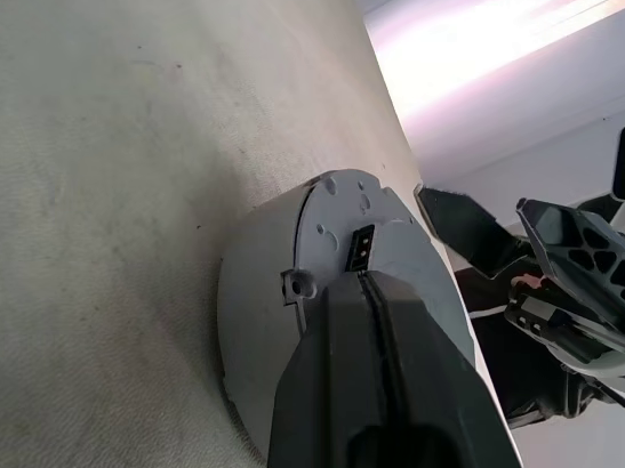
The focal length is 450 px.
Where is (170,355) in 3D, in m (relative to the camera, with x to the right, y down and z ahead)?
(-0.033, 0.029, 0.105)

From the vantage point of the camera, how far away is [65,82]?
10.7cm

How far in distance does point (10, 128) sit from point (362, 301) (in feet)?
0.253

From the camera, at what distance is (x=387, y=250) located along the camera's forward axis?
14.4 centimetres

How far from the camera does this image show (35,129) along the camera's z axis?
95 millimetres

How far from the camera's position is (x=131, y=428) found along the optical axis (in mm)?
89

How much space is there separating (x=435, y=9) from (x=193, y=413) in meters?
1.017

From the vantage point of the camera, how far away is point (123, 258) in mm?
103

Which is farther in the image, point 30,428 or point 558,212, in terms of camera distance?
point 558,212

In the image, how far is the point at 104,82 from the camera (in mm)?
119

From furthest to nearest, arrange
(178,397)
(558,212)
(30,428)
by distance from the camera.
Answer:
(558,212)
(178,397)
(30,428)

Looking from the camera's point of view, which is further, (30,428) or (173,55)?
(173,55)

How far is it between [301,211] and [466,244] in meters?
0.111

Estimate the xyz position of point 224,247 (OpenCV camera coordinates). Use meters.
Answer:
(-0.027, 0.004, 0.142)

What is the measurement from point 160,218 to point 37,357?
0.049m

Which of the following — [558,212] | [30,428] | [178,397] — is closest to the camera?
[30,428]

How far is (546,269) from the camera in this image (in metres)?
0.148

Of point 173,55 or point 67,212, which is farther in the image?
point 173,55

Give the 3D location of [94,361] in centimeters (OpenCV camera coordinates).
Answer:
(-4.3, 2.5, 8.8)

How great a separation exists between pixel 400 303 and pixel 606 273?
0.368 ft

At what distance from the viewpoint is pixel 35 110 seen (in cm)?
9.7

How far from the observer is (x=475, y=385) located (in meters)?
0.063

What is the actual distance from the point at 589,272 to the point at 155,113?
0.145 meters
